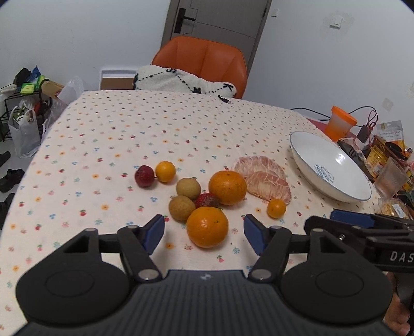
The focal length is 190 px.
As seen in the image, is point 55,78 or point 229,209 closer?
point 229,209

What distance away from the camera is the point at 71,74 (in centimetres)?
120.0

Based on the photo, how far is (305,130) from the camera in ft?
1.708

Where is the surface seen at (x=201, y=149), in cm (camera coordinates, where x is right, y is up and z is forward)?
(-0.7, 3.6, 30.3)

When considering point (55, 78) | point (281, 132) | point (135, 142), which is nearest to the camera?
point (135, 142)

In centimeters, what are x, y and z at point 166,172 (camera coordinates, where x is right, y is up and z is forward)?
(-4.5, -0.1, 22.1)

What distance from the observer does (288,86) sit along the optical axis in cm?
126.2

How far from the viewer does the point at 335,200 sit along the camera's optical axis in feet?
0.936

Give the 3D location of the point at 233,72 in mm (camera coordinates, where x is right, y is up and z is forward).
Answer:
(135, 492, 843)

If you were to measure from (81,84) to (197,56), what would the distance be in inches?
37.58

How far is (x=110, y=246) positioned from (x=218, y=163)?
21.6 cm

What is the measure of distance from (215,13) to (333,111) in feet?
4.603

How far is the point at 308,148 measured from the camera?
0.377 metres

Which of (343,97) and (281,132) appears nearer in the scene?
(281,132)

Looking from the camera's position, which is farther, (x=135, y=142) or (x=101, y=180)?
(x=135, y=142)

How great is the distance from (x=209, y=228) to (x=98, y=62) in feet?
5.614

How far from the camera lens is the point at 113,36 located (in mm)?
1135

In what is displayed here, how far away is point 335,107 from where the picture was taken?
1.629 feet

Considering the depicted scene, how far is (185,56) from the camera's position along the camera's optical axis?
84.0cm

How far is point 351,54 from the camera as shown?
71.0 centimetres

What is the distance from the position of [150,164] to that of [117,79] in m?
1.451

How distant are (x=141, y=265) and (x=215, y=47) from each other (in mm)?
1043

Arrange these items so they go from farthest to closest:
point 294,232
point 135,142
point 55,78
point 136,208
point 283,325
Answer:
point 55,78
point 135,142
point 294,232
point 136,208
point 283,325
